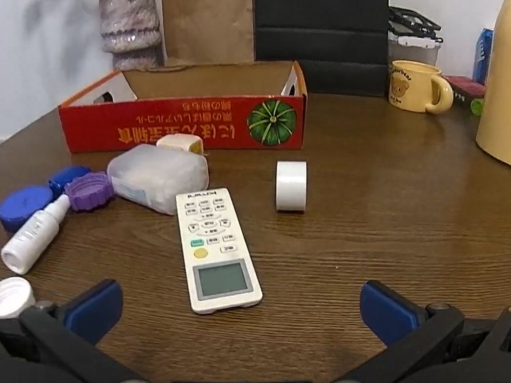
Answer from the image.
Which side of the translucent plastic container at (147, 176) would you tap to send it away from the middle of the picture, left or right?
Answer: Right
If you moved each item into the custom-cut foam slot meant for the other, which would drop in easily, the smooth white tape roll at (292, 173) or the long white remote?
Answer: The smooth white tape roll
